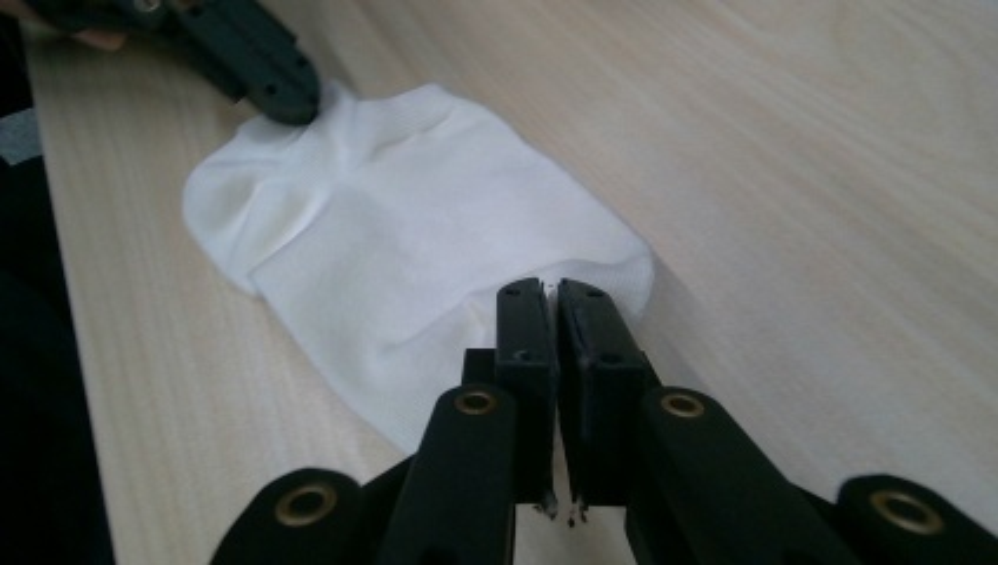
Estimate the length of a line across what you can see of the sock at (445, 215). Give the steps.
True size ≈ 8.4 cm
Opposite edges: (303, 351), (524, 142)
Apparent size = √((524 − 303)² + (351 − 142)²) = 304 px
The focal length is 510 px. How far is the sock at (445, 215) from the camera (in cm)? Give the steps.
Depth = focal length × true size / apparent size = 510 × 8.4 / 304 = 14.1 cm
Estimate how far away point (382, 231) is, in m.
0.138
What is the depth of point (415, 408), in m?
0.102
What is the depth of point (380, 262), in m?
0.130
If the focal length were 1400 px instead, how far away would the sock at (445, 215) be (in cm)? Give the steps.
Depth = focal length × true size / apparent size = 1400 × 8.4 / 304 = 38.7 cm
